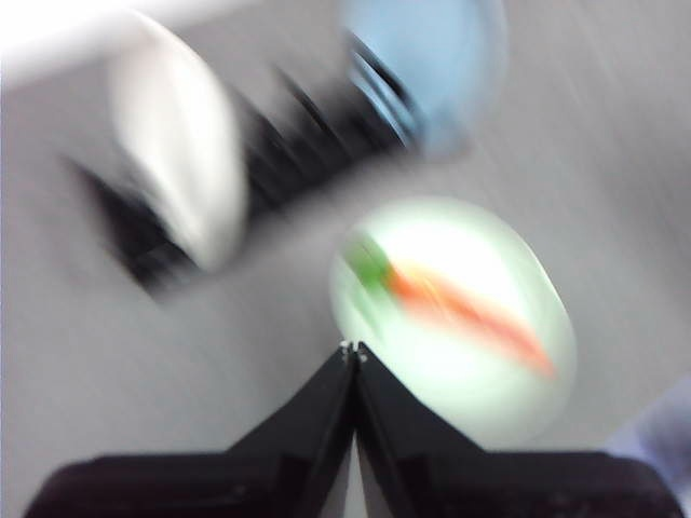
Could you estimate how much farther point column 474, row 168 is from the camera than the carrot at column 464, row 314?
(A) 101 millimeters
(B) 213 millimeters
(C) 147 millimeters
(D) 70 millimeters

(A)

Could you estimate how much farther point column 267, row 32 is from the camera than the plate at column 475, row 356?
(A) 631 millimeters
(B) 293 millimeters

(B)

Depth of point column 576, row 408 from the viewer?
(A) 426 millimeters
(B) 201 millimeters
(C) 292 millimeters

(A)

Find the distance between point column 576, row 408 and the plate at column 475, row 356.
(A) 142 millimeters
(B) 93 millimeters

(B)

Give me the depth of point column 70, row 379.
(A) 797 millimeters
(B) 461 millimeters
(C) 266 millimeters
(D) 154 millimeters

(B)

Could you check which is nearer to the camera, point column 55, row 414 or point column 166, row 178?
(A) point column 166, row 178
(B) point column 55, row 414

(B)

